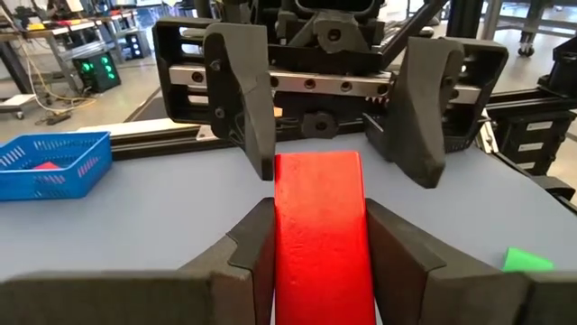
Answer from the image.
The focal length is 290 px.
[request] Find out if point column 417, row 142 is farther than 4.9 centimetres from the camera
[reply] yes
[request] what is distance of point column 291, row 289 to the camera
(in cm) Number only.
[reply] 8.9
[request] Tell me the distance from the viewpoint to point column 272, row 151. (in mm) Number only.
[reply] 105
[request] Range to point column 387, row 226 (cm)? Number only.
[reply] 8.0
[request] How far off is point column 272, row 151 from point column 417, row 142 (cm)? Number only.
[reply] 5.9
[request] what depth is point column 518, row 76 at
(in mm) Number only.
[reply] 2835
